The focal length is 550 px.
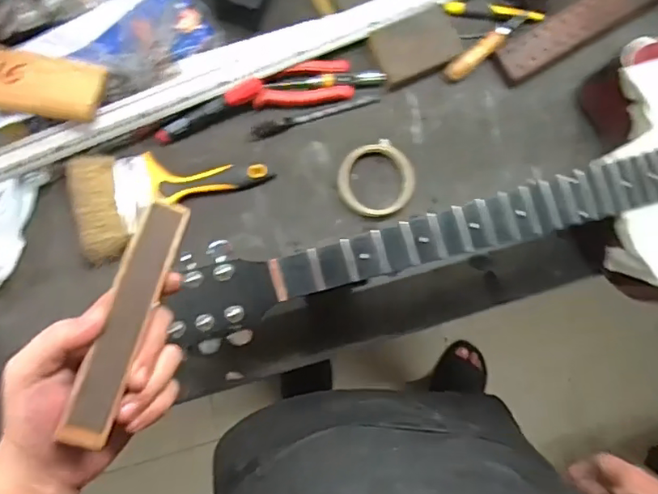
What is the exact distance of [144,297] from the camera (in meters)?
0.40

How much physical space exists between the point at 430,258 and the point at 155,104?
0.36 meters

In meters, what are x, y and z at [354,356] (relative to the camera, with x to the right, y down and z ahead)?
(0.063, 0.276, 1.433)

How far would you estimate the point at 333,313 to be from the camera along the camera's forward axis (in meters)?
0.67

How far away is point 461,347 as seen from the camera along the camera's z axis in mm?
1427

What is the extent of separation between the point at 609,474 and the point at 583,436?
2.909 feet

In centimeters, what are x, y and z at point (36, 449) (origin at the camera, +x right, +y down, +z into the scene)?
(-19.8, 13.6, 37.5)

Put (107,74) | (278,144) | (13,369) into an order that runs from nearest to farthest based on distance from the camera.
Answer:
(13,369)
(107,74)
(278,144)

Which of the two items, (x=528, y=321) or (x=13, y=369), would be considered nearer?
(x=13, y=369)

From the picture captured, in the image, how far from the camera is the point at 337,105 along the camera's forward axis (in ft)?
2.23

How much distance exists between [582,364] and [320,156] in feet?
3.38

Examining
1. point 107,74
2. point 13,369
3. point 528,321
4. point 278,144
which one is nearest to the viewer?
point 13,369

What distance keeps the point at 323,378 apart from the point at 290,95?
3.019 feet

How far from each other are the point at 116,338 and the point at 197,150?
321 mm

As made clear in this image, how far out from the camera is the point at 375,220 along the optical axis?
2.236 feet

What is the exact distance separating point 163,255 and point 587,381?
4.219ft

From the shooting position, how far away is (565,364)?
4.614ft

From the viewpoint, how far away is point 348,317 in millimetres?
671

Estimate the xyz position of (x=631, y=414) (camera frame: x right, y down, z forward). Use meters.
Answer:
(0.730, 0.402, 1.407)

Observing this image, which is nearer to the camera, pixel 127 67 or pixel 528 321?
pixel 127 67

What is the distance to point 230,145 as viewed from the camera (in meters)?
0.66

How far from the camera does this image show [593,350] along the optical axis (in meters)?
1.39

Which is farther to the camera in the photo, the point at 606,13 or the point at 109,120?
the point at 606,13
